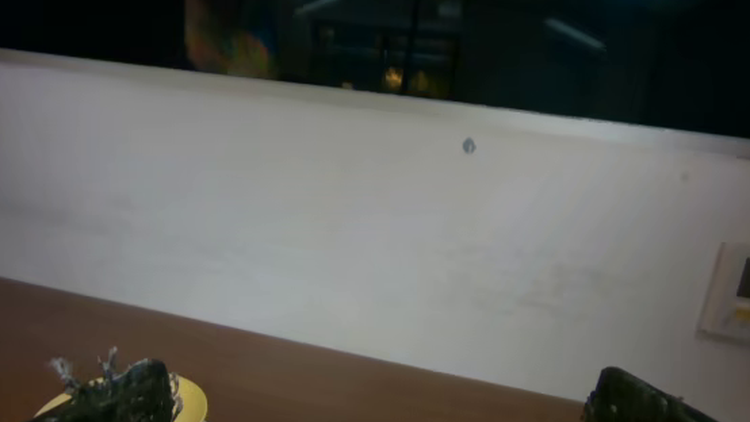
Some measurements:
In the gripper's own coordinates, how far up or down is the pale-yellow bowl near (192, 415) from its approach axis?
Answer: 23.0 centimetres down
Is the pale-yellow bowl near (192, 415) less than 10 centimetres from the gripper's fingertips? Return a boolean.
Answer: false
